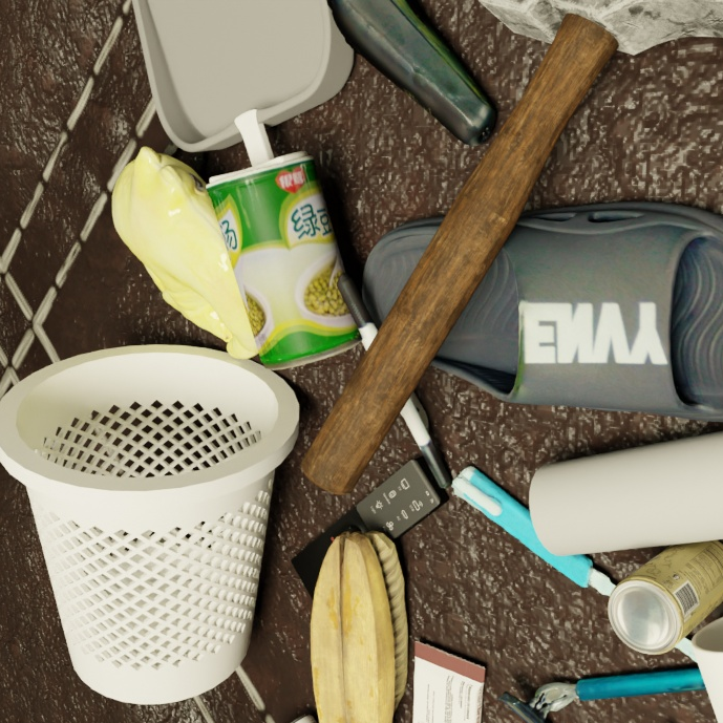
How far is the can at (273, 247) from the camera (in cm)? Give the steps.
Edge pixels: (255, 166), (315, 362)
Real size across the view: about 12.6 cm
Size in the image = sqrt((315 - 255)^2 + (362 - 166)^2) = 205 px
Focal length: about 960 px
Depth = focal length * real size / size in the image = 960 * 12.6 / 205 = 59.0 cm
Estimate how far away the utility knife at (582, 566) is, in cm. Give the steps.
Edge pixels: (457, 475), (693, 647)
Real size across the view: about 17.0 cm
Size in the image = sqrt((693 - 457)^2 + (647 - 475)^2) = 292 px
Depth = focal length * real size / size in the image = 960 * 17.0 / 292 = 55.9 cm
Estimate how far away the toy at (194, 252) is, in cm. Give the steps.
Edge pixels: (147, 147), (231, 355)
Real size across the view: about 15.8 cm
Size in the image = sqrt((231 - 147)^2 + (355 - 147)^2) = 224 px
Depth = focal length * real size / size in the image = 960 * 15.8 / 224 = 67.7 cm
